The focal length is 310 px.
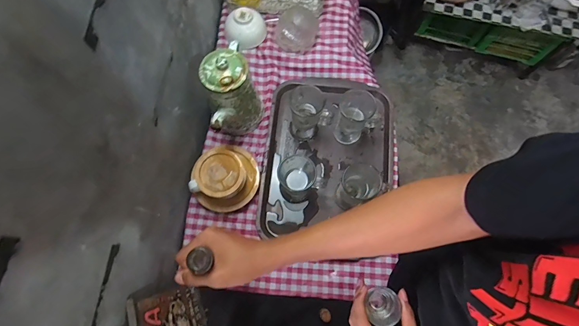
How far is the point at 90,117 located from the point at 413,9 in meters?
1.453

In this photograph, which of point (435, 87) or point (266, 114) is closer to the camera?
point (266, 114)

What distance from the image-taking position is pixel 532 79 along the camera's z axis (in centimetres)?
168.9

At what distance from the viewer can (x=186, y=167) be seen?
705 mm

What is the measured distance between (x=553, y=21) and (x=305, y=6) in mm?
1169

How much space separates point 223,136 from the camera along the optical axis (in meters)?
0.784

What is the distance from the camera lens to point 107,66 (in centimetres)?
40.3

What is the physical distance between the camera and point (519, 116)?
5.369ft

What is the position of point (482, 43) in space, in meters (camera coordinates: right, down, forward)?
(0.943, -0.586, 1.518)

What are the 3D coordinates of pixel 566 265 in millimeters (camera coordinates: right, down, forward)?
(193, 72, 219)

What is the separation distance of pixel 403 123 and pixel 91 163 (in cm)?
149.4

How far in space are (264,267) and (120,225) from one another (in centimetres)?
24.1

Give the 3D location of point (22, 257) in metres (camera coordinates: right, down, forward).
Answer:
(-0.264, 0.093, 0.303)

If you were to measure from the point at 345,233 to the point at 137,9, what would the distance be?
435 millimetres

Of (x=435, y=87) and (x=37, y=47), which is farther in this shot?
(x=435, y=87)

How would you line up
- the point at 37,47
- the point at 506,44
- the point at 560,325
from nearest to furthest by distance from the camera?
the point at 560,325 < the point at 37,47 < the point at 506,44

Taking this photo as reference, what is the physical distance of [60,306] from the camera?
0.362 m

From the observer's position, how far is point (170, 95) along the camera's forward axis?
0.596m

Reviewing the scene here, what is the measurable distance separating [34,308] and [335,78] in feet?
2.368

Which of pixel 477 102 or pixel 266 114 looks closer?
pixel 266 114

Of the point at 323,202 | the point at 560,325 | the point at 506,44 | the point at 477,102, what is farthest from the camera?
the point at 477,102

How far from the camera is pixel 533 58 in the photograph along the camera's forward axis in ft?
5.163

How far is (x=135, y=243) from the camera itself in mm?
519
